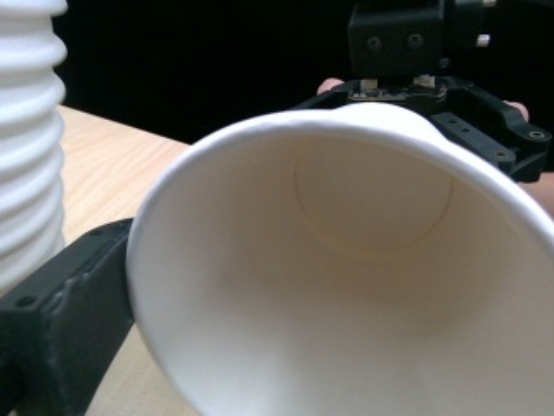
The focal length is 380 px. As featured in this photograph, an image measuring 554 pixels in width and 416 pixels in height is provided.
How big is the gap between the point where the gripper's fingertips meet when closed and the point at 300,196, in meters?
0.02

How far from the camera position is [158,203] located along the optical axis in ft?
0.23

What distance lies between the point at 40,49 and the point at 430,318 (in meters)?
0.13

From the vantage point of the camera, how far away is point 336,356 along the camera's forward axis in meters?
0.10

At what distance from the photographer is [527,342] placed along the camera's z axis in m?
0.07

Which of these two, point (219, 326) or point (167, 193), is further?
point (219, 326)

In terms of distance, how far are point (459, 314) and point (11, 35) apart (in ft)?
0.42

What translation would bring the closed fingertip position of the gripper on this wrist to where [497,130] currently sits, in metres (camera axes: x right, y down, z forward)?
(0.088, -0.042, 0.052)

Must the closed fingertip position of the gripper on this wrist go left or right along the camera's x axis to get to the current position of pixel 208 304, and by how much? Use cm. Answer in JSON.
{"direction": "left", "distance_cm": 2.7}

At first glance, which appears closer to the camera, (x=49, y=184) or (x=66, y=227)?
(x=49, y=184)

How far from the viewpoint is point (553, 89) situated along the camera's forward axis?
2.318 feet

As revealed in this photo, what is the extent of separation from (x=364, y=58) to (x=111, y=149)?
0.39m

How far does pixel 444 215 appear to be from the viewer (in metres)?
0.10

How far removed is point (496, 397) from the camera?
0.07 meters

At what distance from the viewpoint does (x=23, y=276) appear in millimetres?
114

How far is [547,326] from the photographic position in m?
0.06

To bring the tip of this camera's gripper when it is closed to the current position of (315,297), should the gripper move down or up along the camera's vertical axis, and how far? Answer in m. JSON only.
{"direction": "down", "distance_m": 0.020}

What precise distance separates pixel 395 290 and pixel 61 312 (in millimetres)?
85

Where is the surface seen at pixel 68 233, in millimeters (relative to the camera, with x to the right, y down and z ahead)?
(-177, 21, 319)

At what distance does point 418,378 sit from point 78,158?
441mm

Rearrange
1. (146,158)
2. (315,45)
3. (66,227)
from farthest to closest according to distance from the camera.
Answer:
(315,45)
(146,158)
(66,227)

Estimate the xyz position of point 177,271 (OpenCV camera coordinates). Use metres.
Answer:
(-0.022, 0.014, 0.083)

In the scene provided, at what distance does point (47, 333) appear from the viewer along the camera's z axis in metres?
0.06

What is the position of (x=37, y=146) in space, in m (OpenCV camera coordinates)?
(-0.069, -0.018, 0.108)

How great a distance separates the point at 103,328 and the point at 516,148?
16.4cm

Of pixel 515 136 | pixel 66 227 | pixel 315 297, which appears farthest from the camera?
pixel 66 227

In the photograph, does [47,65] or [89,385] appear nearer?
[89,385]
